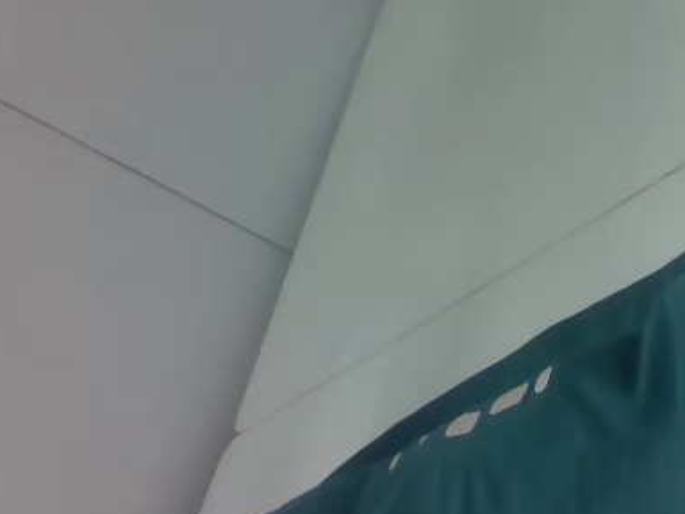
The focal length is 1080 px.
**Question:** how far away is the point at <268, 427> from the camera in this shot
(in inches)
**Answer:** approx. 35.5 inches

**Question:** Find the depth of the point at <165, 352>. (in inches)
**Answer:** approx. 40.2 inches

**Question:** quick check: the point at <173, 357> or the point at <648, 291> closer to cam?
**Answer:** the point at <648, 291>

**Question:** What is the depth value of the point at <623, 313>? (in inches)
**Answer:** approx. 19.0 inches

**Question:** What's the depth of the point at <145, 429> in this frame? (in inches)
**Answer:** approx. 39.0 inches

